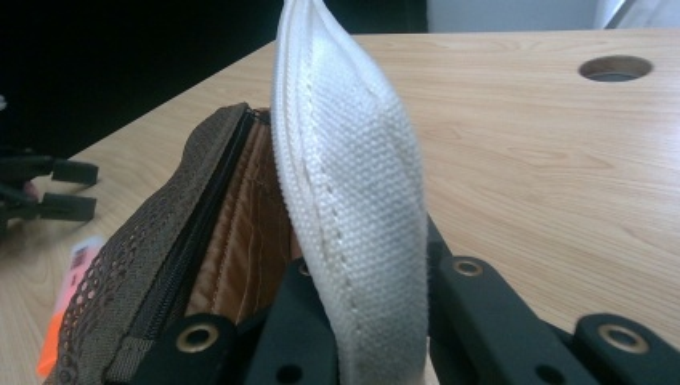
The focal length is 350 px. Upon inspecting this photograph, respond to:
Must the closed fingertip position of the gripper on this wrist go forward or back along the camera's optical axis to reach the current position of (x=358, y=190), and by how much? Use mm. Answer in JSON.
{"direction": "back", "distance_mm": 50}

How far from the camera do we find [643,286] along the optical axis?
0.16 m

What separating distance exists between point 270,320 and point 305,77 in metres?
0.04

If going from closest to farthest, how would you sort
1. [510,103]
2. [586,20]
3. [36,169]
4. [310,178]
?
1. [310,178]
2. [510,103]
3. [36,169]
4. [586,20]

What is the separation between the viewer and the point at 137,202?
0.34 m

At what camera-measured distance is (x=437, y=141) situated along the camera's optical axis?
11.04 inches

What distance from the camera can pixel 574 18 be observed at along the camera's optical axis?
143.5 cm

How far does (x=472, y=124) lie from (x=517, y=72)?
9.5cm

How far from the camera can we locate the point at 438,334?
0.240 feet

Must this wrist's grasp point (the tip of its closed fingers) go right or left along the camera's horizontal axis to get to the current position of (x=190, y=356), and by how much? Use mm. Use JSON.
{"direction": "left", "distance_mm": 32}

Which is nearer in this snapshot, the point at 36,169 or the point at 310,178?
the point at 310,178

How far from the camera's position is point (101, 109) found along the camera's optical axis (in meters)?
0.66

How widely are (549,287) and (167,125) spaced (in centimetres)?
47.6

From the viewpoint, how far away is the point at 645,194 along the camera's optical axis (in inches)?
7.54

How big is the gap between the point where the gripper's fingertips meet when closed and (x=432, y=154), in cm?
17.2

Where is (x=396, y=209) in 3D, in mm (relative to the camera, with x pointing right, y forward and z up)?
(11, 64, -3)

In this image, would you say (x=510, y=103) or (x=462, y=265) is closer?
(x=462, y=265)

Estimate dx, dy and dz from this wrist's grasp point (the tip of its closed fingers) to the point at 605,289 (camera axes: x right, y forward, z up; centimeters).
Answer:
(11.4, 4.7, -3.8)

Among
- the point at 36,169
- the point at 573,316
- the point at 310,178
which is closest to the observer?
the point at 310,178

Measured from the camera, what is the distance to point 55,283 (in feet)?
0.91

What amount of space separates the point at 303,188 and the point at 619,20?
220.0 centimetres

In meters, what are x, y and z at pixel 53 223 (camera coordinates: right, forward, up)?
(-0.291, 0.352, -0.032)

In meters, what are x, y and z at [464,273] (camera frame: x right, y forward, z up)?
(0.027, 0.074, -0.017)

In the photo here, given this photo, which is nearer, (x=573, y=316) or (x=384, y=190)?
(x=384, y=190)

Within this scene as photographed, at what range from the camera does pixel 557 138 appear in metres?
0.25

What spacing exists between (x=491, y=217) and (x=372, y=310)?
0.17 metres

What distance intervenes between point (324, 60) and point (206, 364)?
57 mm
